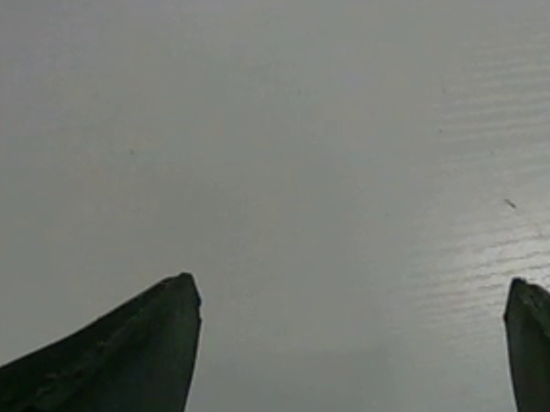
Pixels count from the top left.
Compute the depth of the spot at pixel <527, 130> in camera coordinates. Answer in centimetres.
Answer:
Approx. 26.3 centimetres
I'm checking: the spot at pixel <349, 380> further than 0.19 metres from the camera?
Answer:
Yes
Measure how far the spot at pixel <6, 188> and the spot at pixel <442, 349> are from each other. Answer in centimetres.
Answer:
Approx. 16.1 centimetres
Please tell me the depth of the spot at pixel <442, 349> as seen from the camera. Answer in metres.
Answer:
Approx. 0.253 metres
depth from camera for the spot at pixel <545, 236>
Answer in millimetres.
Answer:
Approx. 256 millimetres
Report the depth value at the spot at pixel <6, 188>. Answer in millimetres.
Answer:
Approx. 279 millimetres
